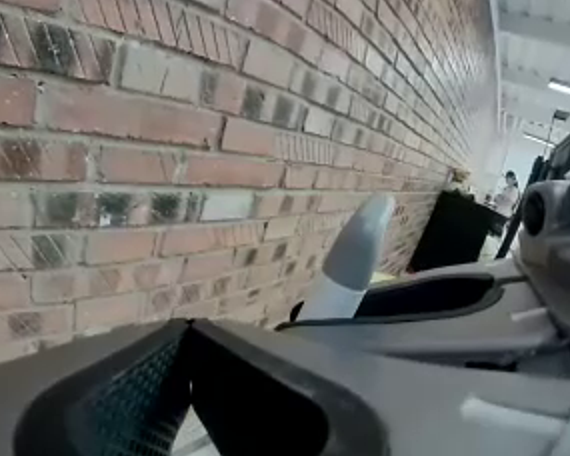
### What distance is the spot at (x=447, y=231) from the camera at? I need it in centimetres.
The spot at (x=447, y=231) sits about 234.5 cm away.

### What distance is the spot at (x=145, y=185) from the camera at? I need it in centimetres.
The spot at (x=145, y=185) sits about 36.2 cm away.

### What distance is the spot at (x=253, y=43) from the camera at? I need it in centimetres.
The spot at (x=253, y=43) sits about 39.0 cm away.

